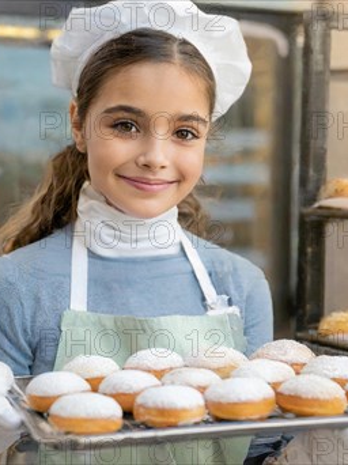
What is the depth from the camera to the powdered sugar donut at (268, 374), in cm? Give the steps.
Edges: (231, 376), (296, 374)
Physical size parallel to the image plane ≈ 10.9 cm
Apparent size = √((296 - 231)² + (376 - 374)²) = 65 px
Focal length ≈ 1090 px
Distance = focal length × physical size / apparent size = 1090 × 10.9 / 65 = 182.8 cm
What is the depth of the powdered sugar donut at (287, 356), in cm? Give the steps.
Edges: (250, 358), (314, 354)
Physical size parallel to the image plane ≈ 11.7 cm
Apparent size = √((314 - 250)² + (358 - 354)²) = 64 px
Distance = focal length × physical size / apparent size = 1090 × 11.7 / 64 = 199.3 cm
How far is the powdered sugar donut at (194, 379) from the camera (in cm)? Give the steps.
Edges: (160, 380), (221, 378)
Physical size parallel to the image plane ≈ 10.0 cm
Apparent size = √((221 - 160)² + (380 - 378)²) = 61 px
Distance = focal length × physical size / apparent size = 1090 × 10.0 / 61 = 178.7 cm
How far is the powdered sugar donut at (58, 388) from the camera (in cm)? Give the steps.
Edges: (28, 404), (84, 378)
Physical size parallel to the image plane ≈ 9.6 cm
Apparent size = √((84 - 28)² + (404 - 378)²) = 62 px
Distance = focal length × physical size / apparent size = 1090 × 9.6 / 62 = 168.8 cm
